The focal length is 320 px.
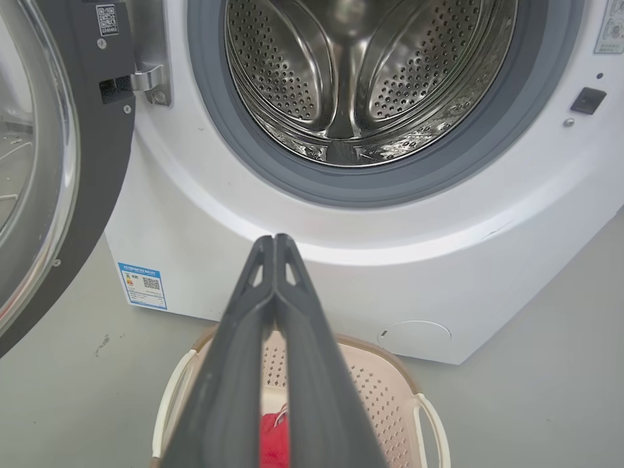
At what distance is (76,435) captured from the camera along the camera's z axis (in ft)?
1.38

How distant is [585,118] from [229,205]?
0.39 m

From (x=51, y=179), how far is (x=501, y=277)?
0.49 meters

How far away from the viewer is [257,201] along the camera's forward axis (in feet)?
1.33

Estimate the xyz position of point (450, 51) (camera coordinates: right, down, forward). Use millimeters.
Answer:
(274, -363, 642)

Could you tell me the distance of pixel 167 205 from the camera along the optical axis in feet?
1.29

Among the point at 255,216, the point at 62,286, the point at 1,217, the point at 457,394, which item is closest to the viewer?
the point at 1,217

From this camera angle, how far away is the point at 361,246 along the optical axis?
441 millimetres

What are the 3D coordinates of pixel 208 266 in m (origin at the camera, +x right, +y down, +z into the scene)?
(-0.155, 0.048, 0.466)

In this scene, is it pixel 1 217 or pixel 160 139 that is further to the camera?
pixel 160 139

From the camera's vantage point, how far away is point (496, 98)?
345mm

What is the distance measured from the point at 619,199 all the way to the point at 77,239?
1.795 feet

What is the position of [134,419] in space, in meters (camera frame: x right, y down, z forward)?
(-0.262, 0.277, 0.453)

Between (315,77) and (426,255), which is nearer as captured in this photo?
(426,255)

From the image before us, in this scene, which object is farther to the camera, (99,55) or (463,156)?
(463,156)

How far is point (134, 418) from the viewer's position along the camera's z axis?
0.45m

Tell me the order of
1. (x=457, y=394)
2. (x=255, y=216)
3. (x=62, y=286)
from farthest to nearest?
(x=457, y=394), (x=255, y=216), (x=62, y=286)

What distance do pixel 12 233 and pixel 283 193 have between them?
266 millimetres

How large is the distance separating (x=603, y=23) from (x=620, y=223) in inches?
46.39

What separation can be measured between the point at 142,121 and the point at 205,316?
0.35 m

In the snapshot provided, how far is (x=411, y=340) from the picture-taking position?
554 mm

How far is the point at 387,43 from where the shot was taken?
0.62 metres

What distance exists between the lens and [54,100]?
0.15 m
